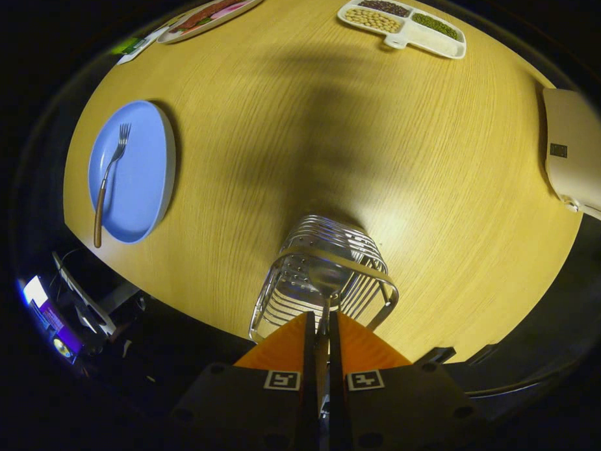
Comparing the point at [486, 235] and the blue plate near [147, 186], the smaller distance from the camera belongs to the point at [486, 235].
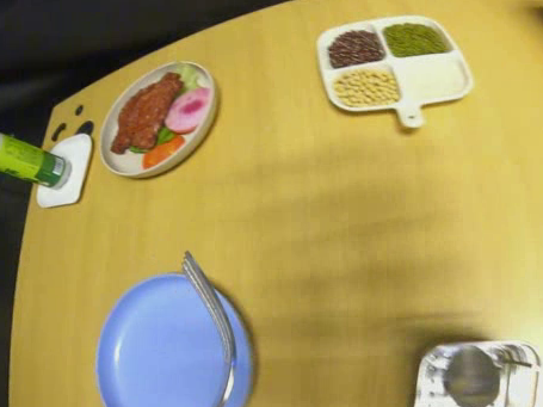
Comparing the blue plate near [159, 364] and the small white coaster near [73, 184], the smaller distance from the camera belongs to the blue plate.
